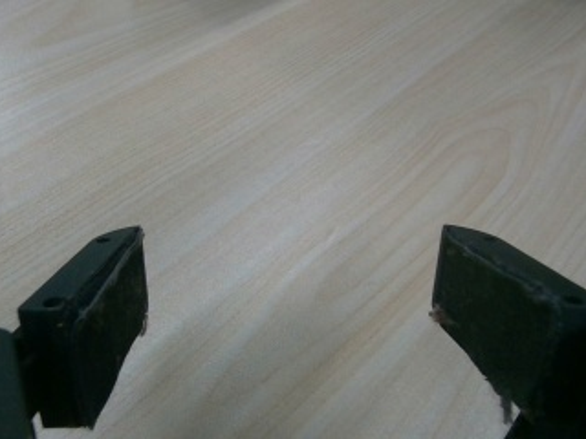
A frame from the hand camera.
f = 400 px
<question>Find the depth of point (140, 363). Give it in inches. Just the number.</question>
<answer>5</answer>
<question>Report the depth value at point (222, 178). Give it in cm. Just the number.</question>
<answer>16</answer>
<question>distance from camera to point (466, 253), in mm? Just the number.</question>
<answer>87</answer>
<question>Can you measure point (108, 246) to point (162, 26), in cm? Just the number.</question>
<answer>16</answer>
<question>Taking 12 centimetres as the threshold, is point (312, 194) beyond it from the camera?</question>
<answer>Yep.</answer>
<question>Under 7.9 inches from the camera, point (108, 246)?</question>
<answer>Yep.</answer>
